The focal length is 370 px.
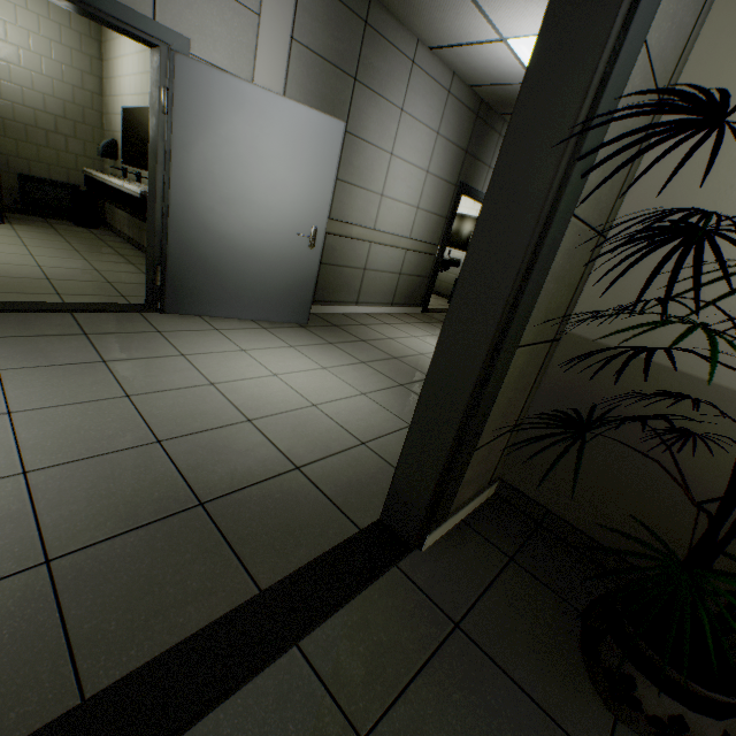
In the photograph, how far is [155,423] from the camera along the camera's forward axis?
198 centimetres

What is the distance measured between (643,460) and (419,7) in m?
4.51

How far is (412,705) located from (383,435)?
1467 mm

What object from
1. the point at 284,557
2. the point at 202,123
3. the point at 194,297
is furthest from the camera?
the point at 194,297

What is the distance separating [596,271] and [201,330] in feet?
10.0

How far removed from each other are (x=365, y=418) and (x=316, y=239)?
2.16 m

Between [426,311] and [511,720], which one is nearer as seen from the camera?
[511,720]

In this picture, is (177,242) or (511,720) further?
(177,242)

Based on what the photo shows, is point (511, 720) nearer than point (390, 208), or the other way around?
point (511, 720)

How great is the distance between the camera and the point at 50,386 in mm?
2057

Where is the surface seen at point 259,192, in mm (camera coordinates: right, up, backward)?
(-1001, 1615, -3389)

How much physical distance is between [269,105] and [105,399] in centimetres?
272

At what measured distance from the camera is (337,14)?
3.52 m

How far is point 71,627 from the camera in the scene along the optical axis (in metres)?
1.06

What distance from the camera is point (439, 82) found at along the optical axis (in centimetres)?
475

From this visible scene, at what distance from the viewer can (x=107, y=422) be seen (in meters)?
1.90

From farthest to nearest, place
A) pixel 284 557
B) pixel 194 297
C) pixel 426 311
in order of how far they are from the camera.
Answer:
pixel 426 311, pixel 194 297, pixel 284 557

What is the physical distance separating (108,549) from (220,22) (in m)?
3.76

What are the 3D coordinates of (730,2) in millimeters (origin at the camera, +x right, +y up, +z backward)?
(1308, 1317, -1327)

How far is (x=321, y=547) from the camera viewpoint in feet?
4.96

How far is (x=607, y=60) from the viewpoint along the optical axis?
3.25 feet

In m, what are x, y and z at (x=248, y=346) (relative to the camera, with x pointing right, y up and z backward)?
(-1.06, 0.19, -3.28)

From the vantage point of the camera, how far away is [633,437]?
1671 millimetres
